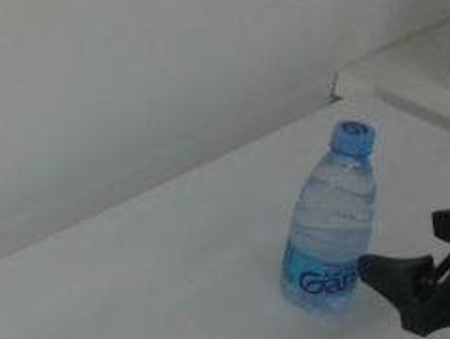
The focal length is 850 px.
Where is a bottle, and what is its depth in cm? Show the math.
Position in the image: (335, 209)
Edge pixels: (310, 310), (357, 121)
Apparent size = sqrt((357 - 310)**2 + (310 - 121)**2) = 195 px
Real size ~ 15.7 cm
Depth = focal length * real size / apparent size = 850 * 15.7 / 195 = 68.4 cm
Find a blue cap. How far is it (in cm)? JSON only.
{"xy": [352, 141], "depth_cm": 63.5}
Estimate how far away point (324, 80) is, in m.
1.086
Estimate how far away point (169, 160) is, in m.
0.935
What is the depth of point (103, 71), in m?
0.794
